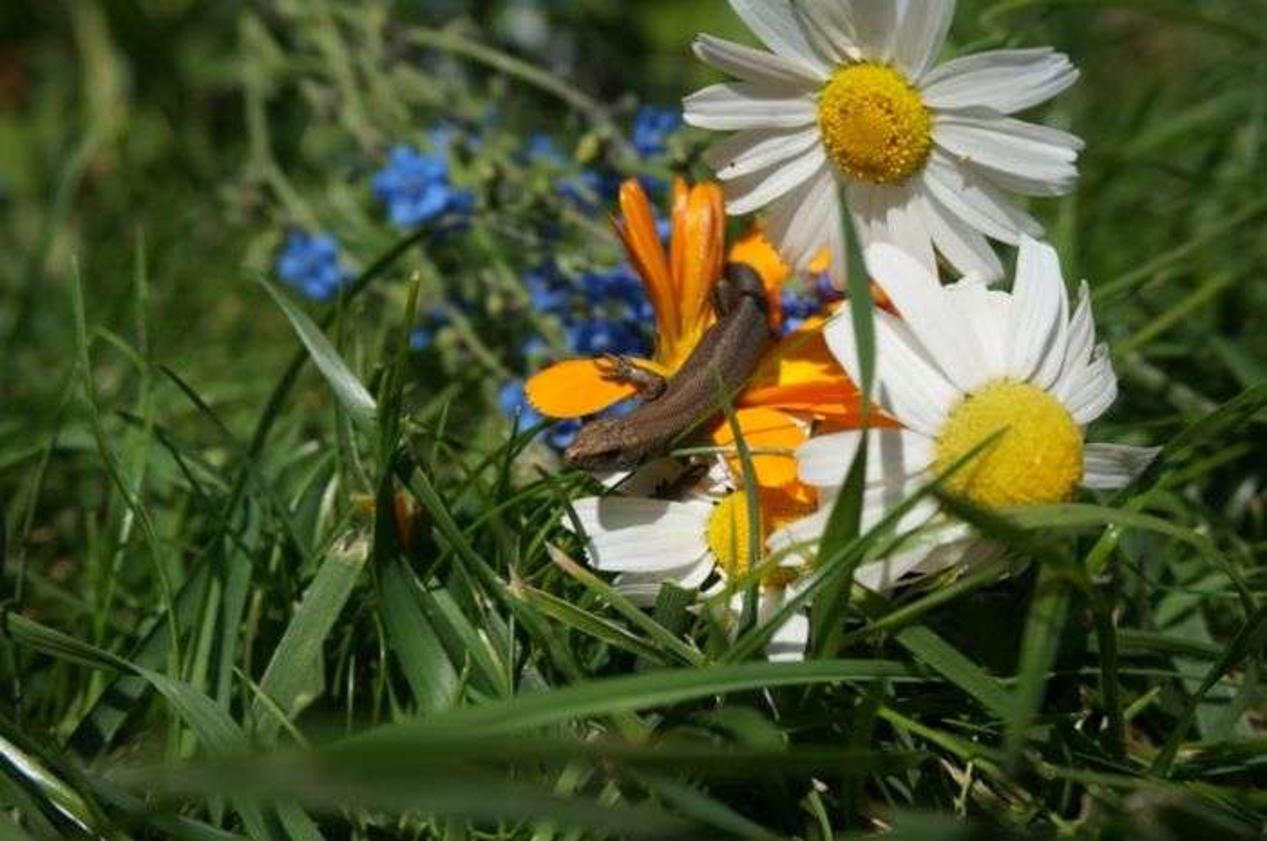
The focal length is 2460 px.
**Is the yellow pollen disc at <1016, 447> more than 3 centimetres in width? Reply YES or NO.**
NO

